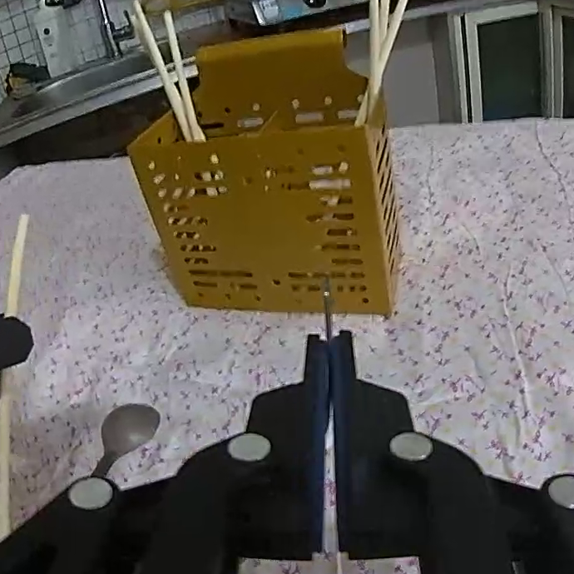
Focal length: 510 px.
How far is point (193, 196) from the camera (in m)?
0.310
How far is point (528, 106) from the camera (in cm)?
148.9
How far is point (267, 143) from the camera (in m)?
0.279
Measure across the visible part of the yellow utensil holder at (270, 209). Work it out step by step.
True size ≈ 18.6 cm
Edge pixels: (245, 40), (278, 311)
Size in pixels = √((278 − 245)² + (311 − 40)²) = 273 px
